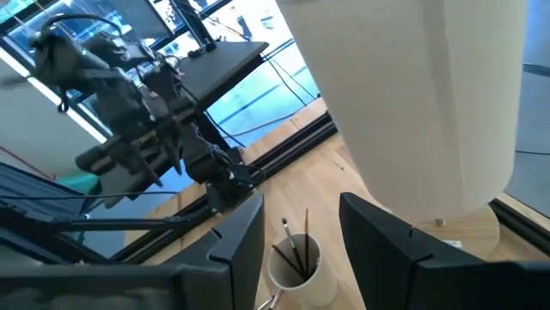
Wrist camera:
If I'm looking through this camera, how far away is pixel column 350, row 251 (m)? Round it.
0.09 m
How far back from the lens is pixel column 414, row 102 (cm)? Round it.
18 cm
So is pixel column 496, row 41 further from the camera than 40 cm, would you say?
No
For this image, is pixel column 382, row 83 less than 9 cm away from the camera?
No
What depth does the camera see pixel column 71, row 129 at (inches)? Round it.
122 in
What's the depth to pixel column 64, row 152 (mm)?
3168 mm
